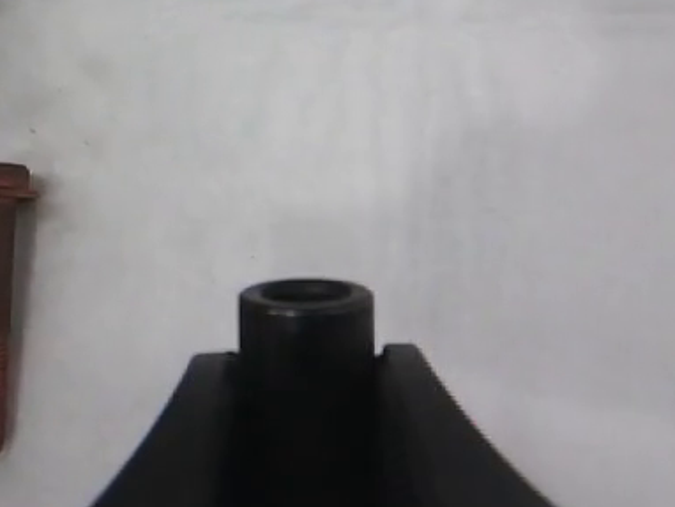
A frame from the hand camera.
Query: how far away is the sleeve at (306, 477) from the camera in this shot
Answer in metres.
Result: Close to 0.106 m.
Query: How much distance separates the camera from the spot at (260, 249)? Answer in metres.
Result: It's roughly 0.215 m from the lens.
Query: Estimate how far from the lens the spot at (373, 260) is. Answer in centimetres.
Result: It's roughly 21.5 cm from the lens.
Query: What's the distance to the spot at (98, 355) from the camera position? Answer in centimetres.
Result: Maybe 21.4 cm.
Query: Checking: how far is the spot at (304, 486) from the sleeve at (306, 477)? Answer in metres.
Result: I'd say 0.001 m.
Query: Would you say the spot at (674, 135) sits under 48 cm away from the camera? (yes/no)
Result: yes
